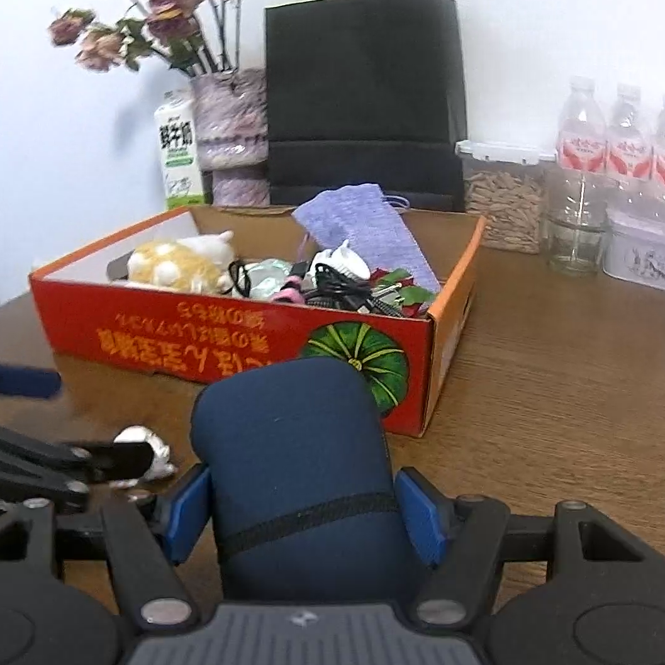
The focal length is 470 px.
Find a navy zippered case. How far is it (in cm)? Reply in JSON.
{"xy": [296, 463], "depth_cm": 11.7}
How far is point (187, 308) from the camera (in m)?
0.268
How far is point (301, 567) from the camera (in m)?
0.107
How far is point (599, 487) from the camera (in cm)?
19.8
